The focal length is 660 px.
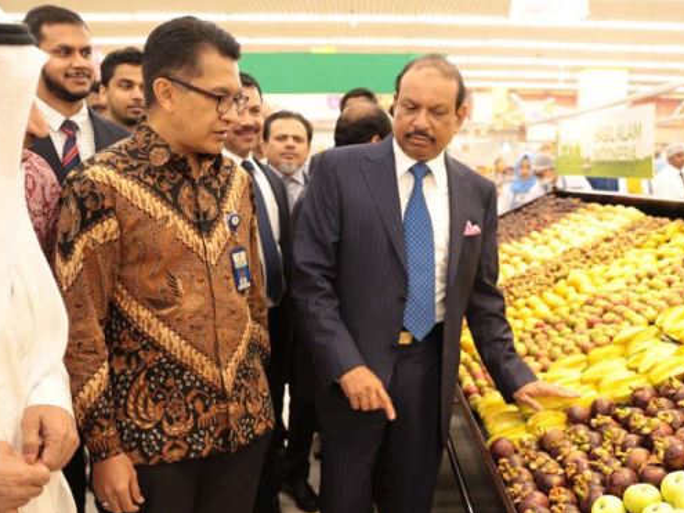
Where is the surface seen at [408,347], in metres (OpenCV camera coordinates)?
(0.21, 0.28, 2.04)

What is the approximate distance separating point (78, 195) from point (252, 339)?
0.59m

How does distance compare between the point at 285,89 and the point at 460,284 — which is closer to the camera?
the point at 460,284

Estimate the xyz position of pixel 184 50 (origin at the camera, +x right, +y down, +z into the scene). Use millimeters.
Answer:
(-368, -481, 1557)

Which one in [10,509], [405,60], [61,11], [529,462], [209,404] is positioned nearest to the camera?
[10,509]

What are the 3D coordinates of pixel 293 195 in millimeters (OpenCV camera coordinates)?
(-274, -346, 3767)

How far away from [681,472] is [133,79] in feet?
8.97

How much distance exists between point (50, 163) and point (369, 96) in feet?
6.85

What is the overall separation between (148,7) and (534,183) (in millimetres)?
7333

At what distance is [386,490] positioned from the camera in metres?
2.17

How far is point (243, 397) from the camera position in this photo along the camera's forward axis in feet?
5.52

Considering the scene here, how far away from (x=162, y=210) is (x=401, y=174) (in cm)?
82

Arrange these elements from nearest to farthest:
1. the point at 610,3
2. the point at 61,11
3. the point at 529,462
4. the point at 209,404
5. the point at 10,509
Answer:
the point at 10,509 → the point at 209,404 → the point at 529,462 → the point at 61,11 → the point at 610,3

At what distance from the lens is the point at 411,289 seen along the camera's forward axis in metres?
2.01

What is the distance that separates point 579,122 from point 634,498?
13.2 ft

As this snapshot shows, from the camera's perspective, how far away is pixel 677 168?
25.0ft

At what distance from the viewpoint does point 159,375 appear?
5.08ft

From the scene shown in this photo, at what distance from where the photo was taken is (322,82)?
9.25 metres

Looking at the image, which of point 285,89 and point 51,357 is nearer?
point 51,357

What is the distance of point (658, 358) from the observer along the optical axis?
229cm

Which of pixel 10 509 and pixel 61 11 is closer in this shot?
pixel 10 509

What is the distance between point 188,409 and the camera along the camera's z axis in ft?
5.17

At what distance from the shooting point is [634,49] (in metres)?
14.2
